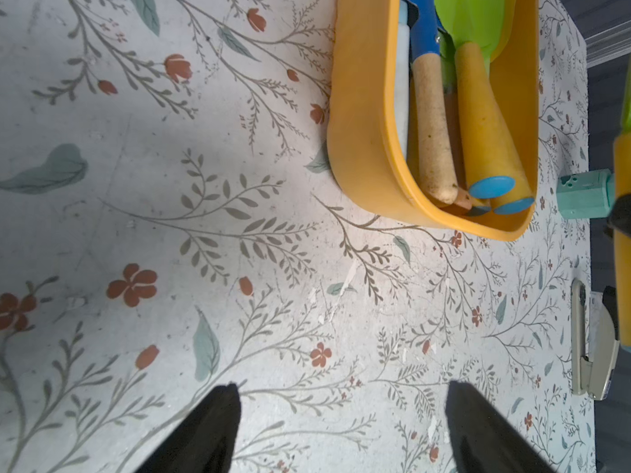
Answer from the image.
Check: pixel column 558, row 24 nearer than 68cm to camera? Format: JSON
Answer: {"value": true}
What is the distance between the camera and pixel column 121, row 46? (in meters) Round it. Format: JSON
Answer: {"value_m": 0.13}
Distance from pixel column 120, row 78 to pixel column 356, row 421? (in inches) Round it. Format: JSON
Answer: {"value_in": 8}
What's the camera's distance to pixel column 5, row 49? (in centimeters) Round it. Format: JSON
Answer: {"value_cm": 11}
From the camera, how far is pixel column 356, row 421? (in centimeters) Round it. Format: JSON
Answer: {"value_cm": 19}
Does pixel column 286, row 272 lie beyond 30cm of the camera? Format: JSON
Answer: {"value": false}
